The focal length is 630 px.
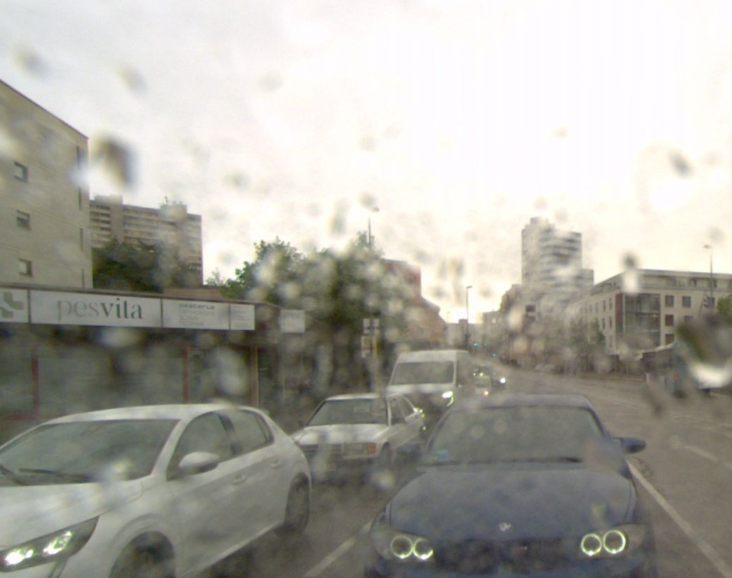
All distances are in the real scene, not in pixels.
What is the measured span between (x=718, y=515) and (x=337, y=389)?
3662 cm

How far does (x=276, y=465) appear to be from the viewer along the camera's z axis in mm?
6518

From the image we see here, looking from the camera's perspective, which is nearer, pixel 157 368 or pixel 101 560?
pixel 101 560

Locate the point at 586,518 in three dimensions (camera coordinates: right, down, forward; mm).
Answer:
(1265, 1321, 3368)

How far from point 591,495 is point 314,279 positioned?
1731 inches

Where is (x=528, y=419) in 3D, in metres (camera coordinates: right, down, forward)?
(1.30, 1.03, 4.87)

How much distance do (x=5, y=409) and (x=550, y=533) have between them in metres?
18.8

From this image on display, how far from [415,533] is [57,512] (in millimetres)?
2439

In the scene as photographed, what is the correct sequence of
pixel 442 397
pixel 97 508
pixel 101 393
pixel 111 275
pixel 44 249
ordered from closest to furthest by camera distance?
pixel 97 508, pixel 442 397, pixel 101 393, pixel 44 249, pixel 111 275

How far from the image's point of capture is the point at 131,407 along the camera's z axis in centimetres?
2087

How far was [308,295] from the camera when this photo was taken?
4573 centimetres

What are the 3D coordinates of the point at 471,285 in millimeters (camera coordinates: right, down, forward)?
(11092, -484, 65322)

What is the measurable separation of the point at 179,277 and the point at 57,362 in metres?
59.3

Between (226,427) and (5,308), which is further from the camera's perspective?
(5,308)

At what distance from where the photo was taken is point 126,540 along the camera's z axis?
435 cm

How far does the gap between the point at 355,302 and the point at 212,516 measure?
42.6 metres

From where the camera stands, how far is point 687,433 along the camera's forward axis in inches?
573

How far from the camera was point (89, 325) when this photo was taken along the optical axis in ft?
63.1

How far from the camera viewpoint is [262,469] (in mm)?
6272

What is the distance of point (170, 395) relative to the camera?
851 inches

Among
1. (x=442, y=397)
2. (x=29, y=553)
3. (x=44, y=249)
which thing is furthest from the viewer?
(x=44, y=249)

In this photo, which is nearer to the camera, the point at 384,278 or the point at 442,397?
the point at 442,397

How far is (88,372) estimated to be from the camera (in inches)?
799
